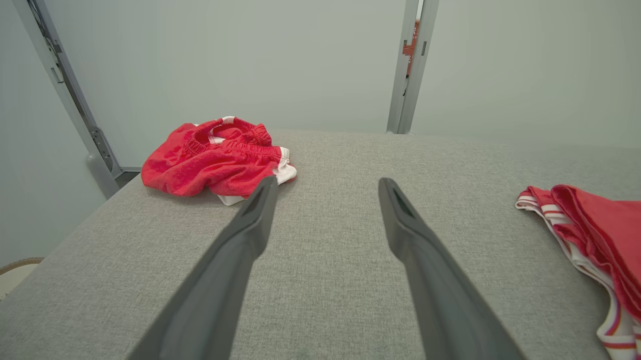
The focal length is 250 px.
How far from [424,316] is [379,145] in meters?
0.354

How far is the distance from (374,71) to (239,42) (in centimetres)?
37.6

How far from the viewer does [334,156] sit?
36.3 centimetres

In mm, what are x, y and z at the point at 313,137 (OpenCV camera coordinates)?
(-14, -63, 433)

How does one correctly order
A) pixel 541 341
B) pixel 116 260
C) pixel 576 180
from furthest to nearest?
pixel 576 180
pixel 116 260
pixel 541 341

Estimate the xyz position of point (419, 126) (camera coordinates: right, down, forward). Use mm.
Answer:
(307, -146, 761)

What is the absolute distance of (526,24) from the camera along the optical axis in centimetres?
59.5

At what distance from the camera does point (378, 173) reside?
326mm

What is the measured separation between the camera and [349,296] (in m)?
0.192

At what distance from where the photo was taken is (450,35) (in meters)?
0.621

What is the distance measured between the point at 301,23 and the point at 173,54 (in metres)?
0.370

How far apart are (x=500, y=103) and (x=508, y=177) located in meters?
0.523

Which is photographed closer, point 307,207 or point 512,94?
point 307,207

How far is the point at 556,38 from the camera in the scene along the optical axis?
0.607 meters

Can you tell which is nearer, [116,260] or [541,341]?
[541,341]

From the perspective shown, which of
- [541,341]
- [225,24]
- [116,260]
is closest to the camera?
[541,341]

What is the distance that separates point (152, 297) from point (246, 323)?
0.274ft

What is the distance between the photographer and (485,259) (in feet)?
0.707

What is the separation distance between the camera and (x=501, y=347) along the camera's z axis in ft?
0.157

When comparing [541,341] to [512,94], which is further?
[512,94]

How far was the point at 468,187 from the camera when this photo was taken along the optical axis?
298mm

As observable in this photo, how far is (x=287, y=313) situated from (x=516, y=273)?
0.644ft

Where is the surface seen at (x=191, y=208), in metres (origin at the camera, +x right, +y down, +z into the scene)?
(-0.148, 0.040, 0.275)
